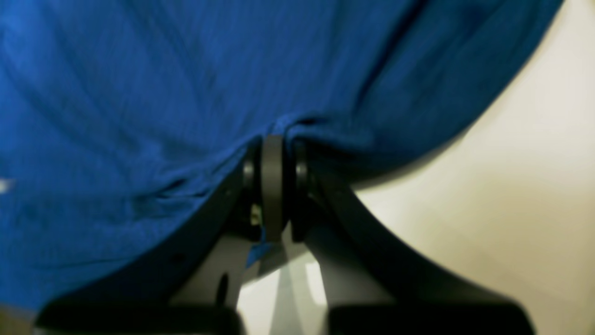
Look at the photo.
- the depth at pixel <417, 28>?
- roughly 12.7 cm
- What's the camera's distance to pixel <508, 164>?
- roughly 12.5 cm
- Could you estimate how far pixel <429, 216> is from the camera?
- roughly 13.1 cm
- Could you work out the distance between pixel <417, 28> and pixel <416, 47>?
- roughly 0.9 cm
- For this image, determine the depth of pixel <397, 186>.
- roughly 13.2 cm
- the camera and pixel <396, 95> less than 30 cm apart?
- yep
